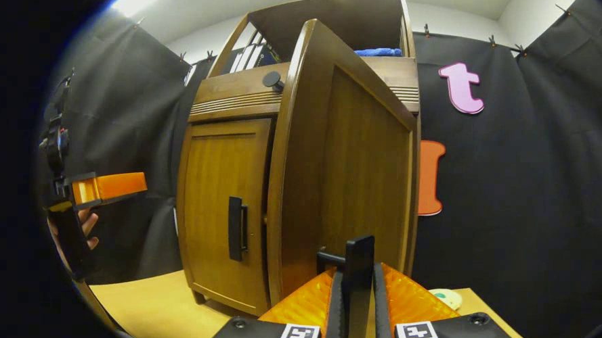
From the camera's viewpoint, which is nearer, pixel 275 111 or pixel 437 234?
pixel 275 111

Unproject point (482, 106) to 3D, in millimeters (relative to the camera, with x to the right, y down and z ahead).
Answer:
(759, -325, 660)

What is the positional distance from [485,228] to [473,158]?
1.101 ft

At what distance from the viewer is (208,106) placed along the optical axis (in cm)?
50.1

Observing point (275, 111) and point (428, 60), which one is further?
point (428, 60)

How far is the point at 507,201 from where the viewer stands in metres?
0.561

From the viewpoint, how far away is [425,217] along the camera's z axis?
0.710 meters

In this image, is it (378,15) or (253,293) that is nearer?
(253,293)

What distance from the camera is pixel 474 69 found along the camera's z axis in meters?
0.687

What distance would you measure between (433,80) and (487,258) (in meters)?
0.917

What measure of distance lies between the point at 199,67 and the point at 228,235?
1.371m

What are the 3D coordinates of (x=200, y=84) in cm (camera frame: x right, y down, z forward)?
(-31.1, -27.2, 54.8)

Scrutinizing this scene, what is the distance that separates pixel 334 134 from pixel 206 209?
413 mm

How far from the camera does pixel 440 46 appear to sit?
0.767m

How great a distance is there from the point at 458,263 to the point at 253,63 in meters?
1.110

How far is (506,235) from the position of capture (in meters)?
0.533

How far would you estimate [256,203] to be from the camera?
0.430 metres

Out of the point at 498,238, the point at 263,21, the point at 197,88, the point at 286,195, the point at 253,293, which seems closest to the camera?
the point at 286,195

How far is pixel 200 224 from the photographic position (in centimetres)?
47.3

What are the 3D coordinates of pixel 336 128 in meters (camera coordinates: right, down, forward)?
(0.028, -0.038, 0.172)

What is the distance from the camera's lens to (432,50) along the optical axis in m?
0.779

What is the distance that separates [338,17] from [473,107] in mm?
710

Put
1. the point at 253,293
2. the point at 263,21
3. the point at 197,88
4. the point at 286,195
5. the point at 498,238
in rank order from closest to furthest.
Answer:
the point at 286,195, the point at 253,293, the point at 498,238, the point at 263,21, the point at 197,88
